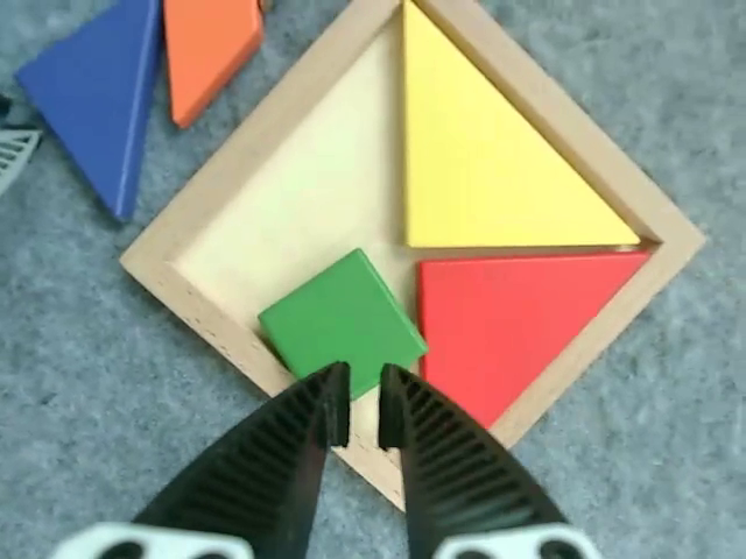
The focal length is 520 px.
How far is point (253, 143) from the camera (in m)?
0.15
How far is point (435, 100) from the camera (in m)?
0.15
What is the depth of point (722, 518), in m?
0.17
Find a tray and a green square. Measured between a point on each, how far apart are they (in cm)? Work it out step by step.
Tray: pixel (571, 133), depth ≈ 15.1 cm
Green square: pixel (340, 320), depth ≈ 14.9 cm
Gap across the image ≈ 8.5 cm
Depth gap = 15.1 − 14.9 = 0.2 cm
Straight-line distance = √(gap across the image² + depth gap²) = √(8.5² + 0.2²) = 8.5 cm
